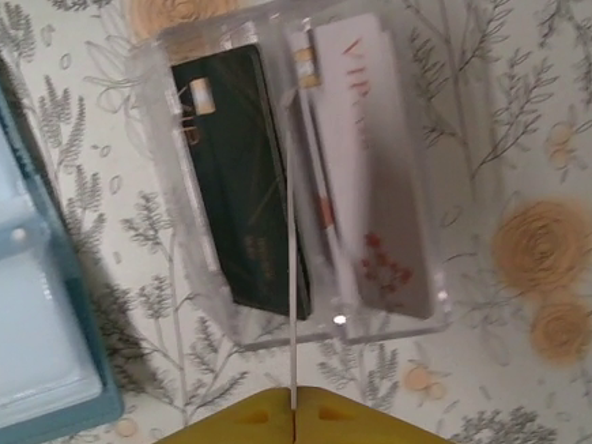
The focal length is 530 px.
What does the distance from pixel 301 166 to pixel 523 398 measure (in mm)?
165

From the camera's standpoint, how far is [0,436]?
20.5cm

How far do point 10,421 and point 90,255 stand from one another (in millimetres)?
71

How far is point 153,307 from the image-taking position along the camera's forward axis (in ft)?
0.71

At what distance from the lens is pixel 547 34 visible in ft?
0.67

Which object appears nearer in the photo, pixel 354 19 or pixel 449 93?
pixel 354 19

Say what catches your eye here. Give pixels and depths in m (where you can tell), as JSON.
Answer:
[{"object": "thin strip", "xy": [291, 254]}, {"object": "pale card", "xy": [377, 172], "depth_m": 0.156}, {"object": "clear box", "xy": [241, 29]}, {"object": "dark card", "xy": [241, 179], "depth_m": 0.170}]

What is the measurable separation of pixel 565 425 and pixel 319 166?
0.19 meters

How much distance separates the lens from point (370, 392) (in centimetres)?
23.7

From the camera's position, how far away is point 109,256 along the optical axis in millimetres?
209

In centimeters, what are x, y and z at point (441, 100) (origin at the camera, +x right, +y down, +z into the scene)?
(5.6, -4.7, 20.6)

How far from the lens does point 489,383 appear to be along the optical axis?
24.2cm

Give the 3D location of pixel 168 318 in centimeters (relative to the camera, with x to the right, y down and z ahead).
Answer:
(-5.3, 3.9, 21.8)

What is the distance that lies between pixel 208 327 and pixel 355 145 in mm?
107

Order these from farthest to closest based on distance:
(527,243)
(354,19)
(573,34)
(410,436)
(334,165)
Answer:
(527,243)
(573,34)
(334,165)
(354,19)
(410,436)

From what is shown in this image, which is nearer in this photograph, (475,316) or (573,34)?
(573,34)

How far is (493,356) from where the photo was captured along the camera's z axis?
0.782ft

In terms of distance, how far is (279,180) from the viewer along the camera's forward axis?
161 millimetres
